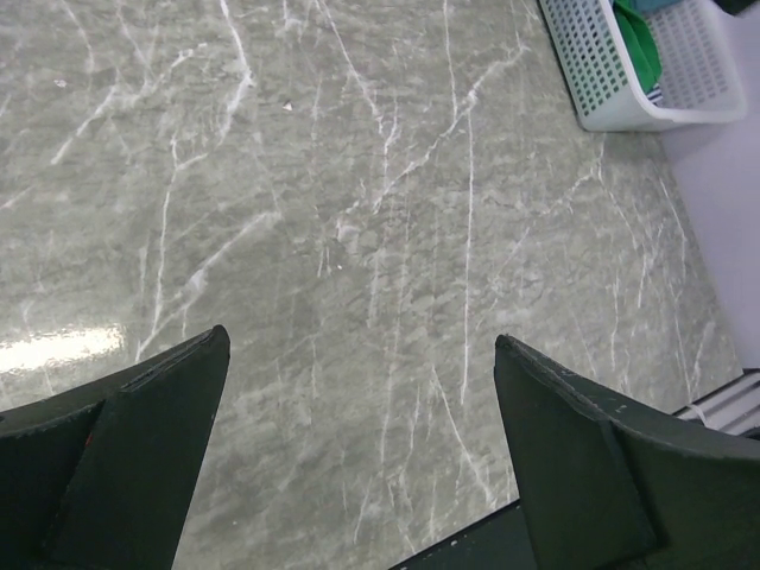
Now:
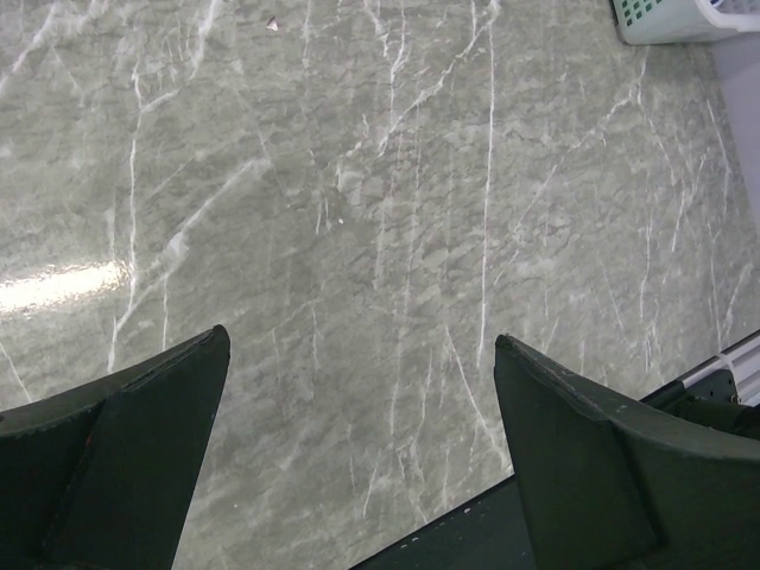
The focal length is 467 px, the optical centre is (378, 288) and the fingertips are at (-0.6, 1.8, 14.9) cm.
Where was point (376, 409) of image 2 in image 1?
[368, 438]
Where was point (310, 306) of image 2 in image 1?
[311, 340]
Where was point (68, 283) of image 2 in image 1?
[102, 308]
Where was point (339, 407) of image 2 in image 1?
[334, 434]
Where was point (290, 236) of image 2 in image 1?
[295, 278]
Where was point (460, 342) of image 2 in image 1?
[445, 380]
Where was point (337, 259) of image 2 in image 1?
[336, 299]
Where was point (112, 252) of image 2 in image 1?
[142, 283]
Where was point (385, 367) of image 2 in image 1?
[376, 399]
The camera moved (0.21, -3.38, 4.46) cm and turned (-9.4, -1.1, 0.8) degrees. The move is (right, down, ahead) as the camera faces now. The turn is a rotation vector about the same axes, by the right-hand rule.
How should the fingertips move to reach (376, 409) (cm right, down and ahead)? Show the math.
In image 1: (368, 438)
Lens distortion: small
Without the rotation = (368, 438) rotated by (9.4, 1.1, -0.8) degrees = (379, 357)
Shift in y = 357 - 409 = -52 px
Pixels from centre = 357 - 288 = 69 px
Depth = (focal length * move down - pixels from centre * move ahead) / shift = (467 * (-3.38) - 69 * 4.46) / (-52) = (-1578.46 - 307.74) / (-52) = -1886.2 / (-52) = 36.3 cm
Right of the camera = (x - centre x) * depth / focal length = (376 - 378) * 36.3 / 467 = -0.2 cm
Down from the camera = (y - centre y) * depth / focal length = (409 - 288) * 36.3 / 467 = 9.4 cm
From the fingertips = (right, down, depth) - fingertips = (-0.2, 9.4, 36.3) - (-0.6, 1.8, 14.9) = (0.4, 7.6, 21.4) cm
Between the fingers? no
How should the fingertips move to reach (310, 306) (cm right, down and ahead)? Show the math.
In image 1: (311, 340)
Lens distortion: small
Without the rotation = (311, 340) rotated by (9.4, 1.1, -0.8) degrees = (321, 264)
Shift in y = 264 - 306 = -42 px
Pixels from centre = 264 - 288 = -24 px
Depth = (focal length * move down - pixels from centre * move ahead) / shift = (467 * (-3.38) - (-24) * 4.46) / (-42) = (-1578.46 - (-107.04)) / (-42) = -1471.42 / (-42) = 35.0 cm
Right of the camera = (x - centre x) * depth / focal length = (310 - 378) * 35.0 / 467 = -5.1 cm
Down from the camera = (y - centre y) * depth / focal length = (306 - 288) * 35.0 / 467 = 1.3 cm
From the fingertips = (right, down, depth) - fingertips = (-5.1, 1.3, 35.0) - (-0.6, 1.8, 14.9) = (-4.5, -0.5, 20.1) cm
Between the fingers? no
